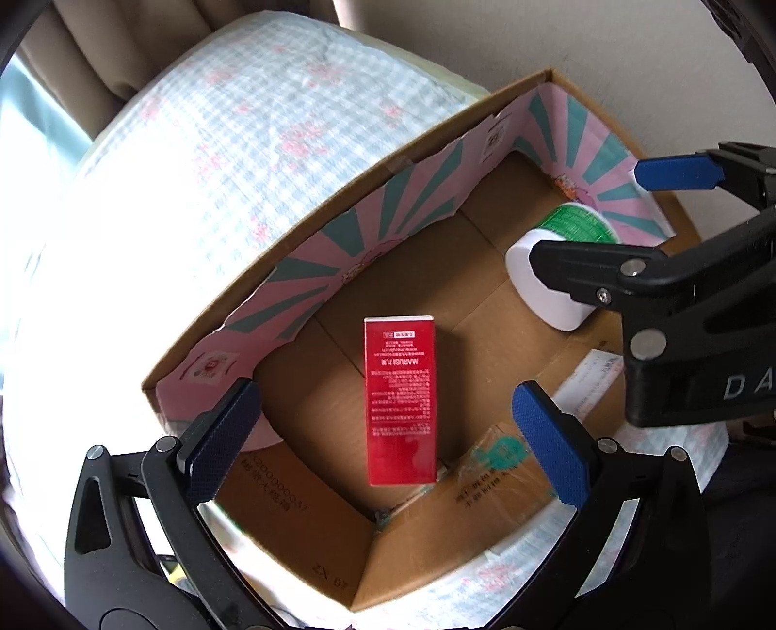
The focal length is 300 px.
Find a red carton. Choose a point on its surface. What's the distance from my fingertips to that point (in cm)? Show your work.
Where the fingertips would meet: at (388, 374), depth ~ 13.1 cm
Red carton: at (400, 400), depth ~ 16.1 cm
Forward = object depth - fingertip depth = 16.1 - 13.1 = 3.0 cm
Right of the fingertips ~ 0.7 cm
Down from the fingertips ~ 2.4 cm
Straight-line distance = sqrt(forward**2 + right**2 + down**2) = sqrt(3.0**2 + 0.7**2 + 2.4**2) = 3.9 cm
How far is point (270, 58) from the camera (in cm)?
26.6
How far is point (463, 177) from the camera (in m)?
0.178
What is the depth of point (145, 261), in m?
0.225
